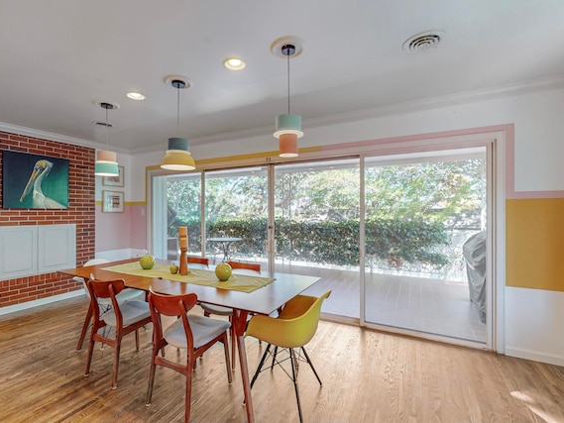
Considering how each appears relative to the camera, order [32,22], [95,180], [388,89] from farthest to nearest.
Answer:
1. [95,180]
2. [388,89]
3. [32,22]

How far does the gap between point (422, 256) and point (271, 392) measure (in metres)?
2.04

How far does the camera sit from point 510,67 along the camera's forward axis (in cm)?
209

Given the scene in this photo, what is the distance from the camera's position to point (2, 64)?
2195 mm

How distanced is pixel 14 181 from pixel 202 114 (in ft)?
9.26

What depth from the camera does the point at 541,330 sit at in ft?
7.66

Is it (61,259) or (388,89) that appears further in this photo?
(61,259)

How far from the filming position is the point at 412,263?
2.98 meters

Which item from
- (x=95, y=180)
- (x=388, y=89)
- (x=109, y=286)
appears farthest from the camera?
(x=95, y=180)

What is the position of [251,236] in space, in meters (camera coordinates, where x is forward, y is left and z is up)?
(4.07, 0.44, -0.37)

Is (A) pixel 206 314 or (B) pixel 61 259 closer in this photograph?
(A) pixel 206 314

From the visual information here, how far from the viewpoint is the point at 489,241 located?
255 cm

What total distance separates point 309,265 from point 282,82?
7.49ft

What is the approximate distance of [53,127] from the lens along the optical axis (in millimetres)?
3844

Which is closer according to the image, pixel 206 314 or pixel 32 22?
pixel 32 22

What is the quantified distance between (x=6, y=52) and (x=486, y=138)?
3.96 m

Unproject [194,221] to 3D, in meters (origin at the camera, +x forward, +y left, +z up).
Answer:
(4.64, 1.44, -0.17)

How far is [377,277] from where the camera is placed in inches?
124

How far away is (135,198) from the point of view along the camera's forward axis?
204 inches

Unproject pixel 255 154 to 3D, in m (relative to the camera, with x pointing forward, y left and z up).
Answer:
(3.88, 0.37, 0.81)

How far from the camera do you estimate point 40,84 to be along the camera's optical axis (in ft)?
8.33

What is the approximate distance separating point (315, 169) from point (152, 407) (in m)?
2.84

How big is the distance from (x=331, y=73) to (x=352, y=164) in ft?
4.31
